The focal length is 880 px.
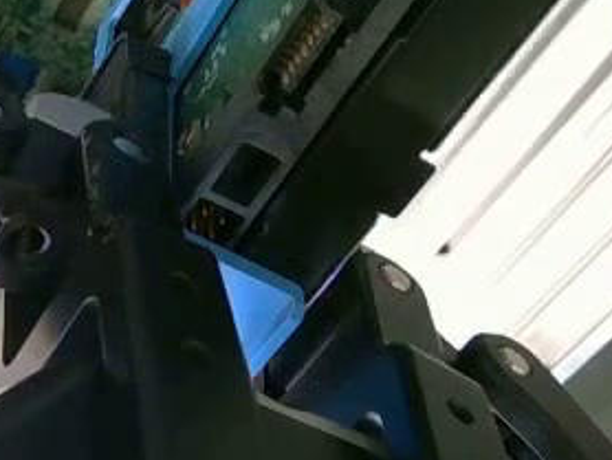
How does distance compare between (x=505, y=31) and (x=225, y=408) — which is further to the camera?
(x=505, y=31)

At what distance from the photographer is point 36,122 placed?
0.376 ft

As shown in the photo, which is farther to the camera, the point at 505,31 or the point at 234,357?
the point at 505,31

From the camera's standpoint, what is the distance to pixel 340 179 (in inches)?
4.94

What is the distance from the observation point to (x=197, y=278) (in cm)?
9.6

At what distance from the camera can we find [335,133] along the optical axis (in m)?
0.122

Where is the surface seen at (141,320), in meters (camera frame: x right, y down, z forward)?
(-0.016, 0.009, 0.084)

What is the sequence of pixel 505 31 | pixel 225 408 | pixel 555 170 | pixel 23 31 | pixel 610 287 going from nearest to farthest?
1. pixel 225 408
2. pixel 505 31
3. pixel 23 31
4. pixel 555 170
5. pixel 610 287

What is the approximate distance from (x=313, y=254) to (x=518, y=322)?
505 mm

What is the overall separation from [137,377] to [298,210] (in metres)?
0.054

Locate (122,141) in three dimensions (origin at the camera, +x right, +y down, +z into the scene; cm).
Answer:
(-2.6, -1.3, 12.3)

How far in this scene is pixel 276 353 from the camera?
0.133 meters

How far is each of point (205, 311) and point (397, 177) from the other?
1.75 inches

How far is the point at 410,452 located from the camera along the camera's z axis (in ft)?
0.314

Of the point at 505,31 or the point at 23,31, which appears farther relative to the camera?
the point at 23,31

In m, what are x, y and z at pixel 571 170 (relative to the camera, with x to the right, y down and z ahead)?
(0.154, -0.036, 0.546)

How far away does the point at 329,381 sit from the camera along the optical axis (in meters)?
0.122

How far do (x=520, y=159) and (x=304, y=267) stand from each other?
428 mm

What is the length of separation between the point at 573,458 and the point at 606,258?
49.4cm

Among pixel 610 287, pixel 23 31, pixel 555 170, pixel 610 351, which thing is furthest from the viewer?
pixel 610 351

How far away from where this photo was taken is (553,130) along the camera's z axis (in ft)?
1.737

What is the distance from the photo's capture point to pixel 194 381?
0.081 m

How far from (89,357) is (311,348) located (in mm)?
48
